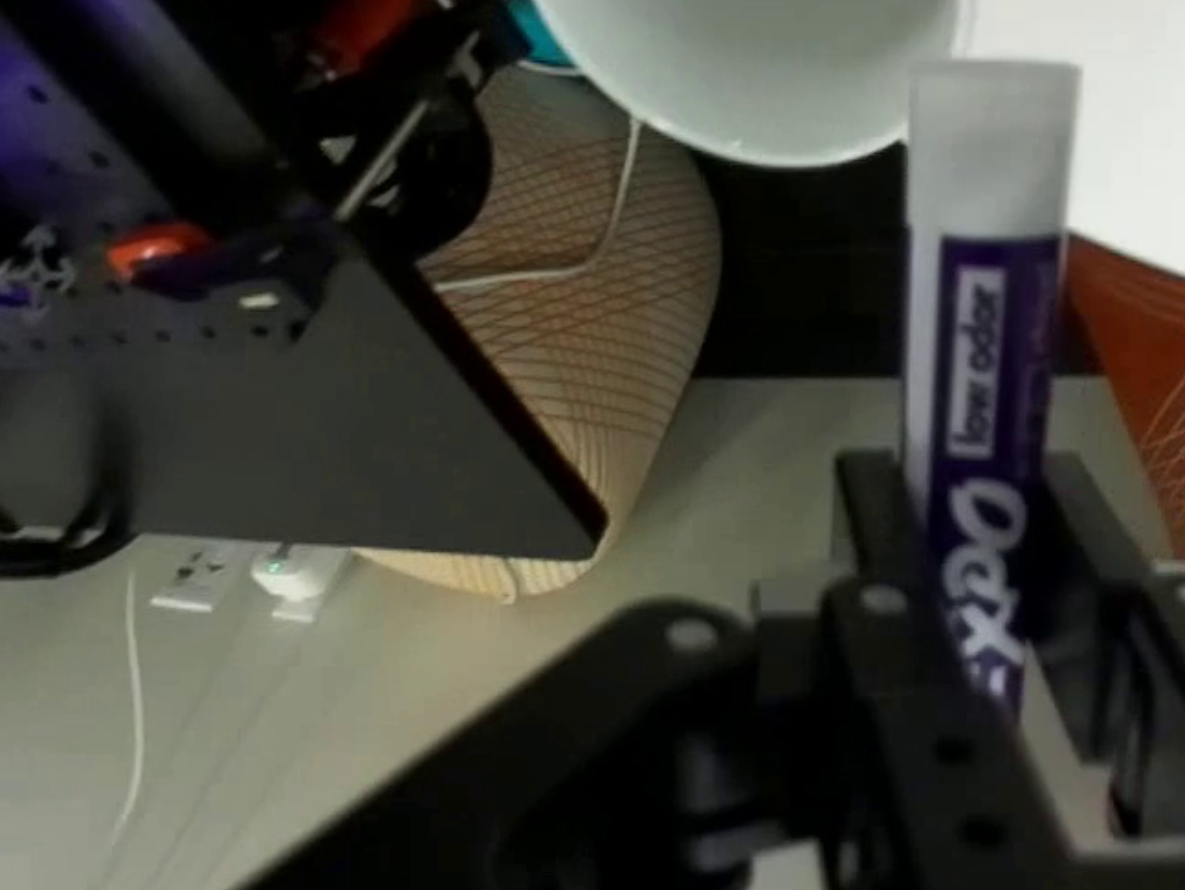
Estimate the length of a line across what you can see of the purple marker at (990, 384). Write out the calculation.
Real size ≈ 1.6 cm
Edge pixels: (905, 377), (1047, 389)
Size in pixels = √((1047 - 905)² + (389 - 377)²) = 143 px
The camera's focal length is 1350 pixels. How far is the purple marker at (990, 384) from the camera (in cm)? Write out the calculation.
Depth = focal length · real size / size in pixels = 1350 · 1.6 / 143 = 15.1 cm
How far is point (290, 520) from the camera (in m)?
0.622
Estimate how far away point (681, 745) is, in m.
0.115
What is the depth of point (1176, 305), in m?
0.811
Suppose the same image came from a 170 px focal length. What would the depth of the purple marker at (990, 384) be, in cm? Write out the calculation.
Depth = focal length · real size / size in pixels = 170 · 1.6 / 143 = 1.9 cm
